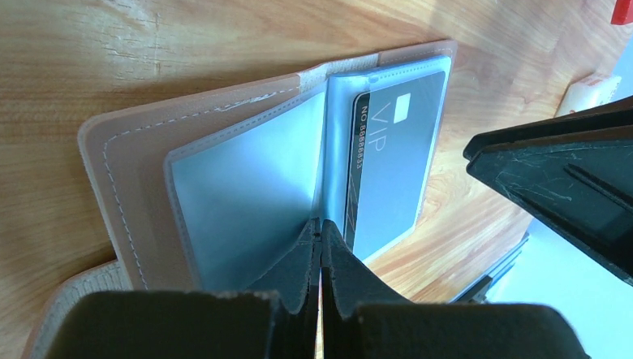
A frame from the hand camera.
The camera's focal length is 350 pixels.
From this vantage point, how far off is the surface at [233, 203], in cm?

10.7 cm

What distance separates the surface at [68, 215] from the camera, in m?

0.084 m

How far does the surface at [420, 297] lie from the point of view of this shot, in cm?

32.9 cm

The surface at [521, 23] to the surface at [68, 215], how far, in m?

0.249 m

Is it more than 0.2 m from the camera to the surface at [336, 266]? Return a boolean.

False

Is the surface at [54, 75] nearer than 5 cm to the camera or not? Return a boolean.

False

